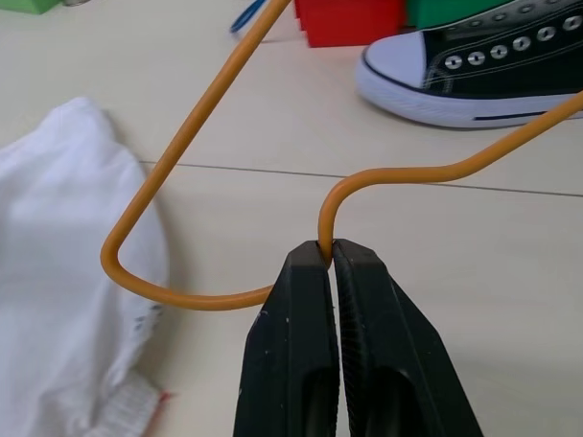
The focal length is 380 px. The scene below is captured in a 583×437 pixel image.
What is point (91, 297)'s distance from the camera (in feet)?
0.713

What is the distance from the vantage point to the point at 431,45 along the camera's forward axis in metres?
0.309

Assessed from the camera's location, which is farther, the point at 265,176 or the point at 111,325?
the point at 265,176

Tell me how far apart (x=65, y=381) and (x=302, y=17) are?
0.390 metres

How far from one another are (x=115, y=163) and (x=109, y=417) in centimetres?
21.3

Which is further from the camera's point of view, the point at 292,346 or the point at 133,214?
the point at 133,214

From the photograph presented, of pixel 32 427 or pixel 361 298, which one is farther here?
pixel 32 427

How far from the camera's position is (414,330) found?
0.066 meters

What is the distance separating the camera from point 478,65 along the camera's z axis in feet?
0.974

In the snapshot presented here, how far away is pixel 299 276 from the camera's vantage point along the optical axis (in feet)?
0.251

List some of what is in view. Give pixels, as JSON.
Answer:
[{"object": "wire hanger", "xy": [192, 118]}]

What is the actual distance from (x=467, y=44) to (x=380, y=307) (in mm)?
305

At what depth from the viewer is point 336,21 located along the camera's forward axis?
1.307 feet

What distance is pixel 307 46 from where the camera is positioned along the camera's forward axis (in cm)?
43.2

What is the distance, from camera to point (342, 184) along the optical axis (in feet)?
0.348

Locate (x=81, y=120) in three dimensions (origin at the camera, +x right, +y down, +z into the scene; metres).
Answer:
(-0.206, -0.096, 0.368)

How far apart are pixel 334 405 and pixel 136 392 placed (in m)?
0.174

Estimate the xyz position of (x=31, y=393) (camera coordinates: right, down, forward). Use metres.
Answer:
(-0.131, 0.088, 0.187)
